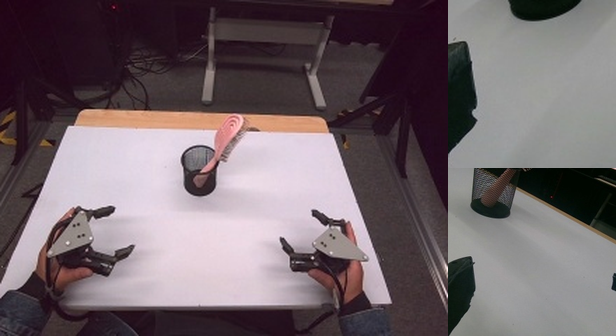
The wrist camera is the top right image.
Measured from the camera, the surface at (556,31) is 10.8 inches away.
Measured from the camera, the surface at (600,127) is 7.2 inches away.
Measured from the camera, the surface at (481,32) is 12.3 inches away.
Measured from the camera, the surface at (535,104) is 8.5 inches away.
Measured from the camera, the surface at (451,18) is 14.0 inches away.
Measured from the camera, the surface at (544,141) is 7.4 inches away.
